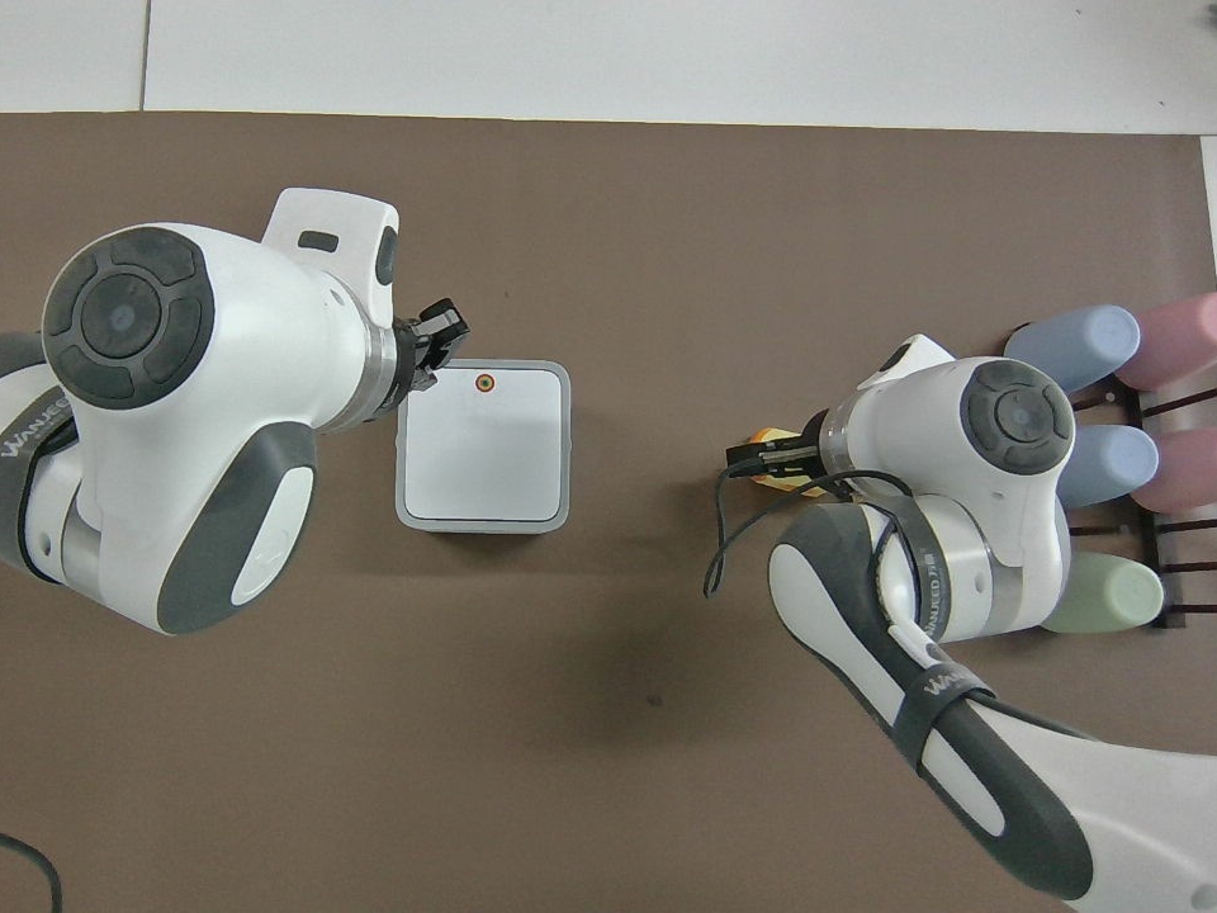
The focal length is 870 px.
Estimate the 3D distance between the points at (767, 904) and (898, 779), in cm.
17.6
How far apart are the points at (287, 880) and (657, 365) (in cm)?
61.8
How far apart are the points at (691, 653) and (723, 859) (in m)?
0.193
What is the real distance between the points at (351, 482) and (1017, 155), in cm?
78.8
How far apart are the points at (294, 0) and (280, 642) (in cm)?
69.1
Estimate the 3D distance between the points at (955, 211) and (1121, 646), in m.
0.471
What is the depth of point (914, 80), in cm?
94.5
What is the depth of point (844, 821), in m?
0.839
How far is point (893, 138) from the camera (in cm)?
93.1
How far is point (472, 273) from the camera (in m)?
0.906
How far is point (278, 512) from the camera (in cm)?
39.0
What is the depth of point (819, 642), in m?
0.547
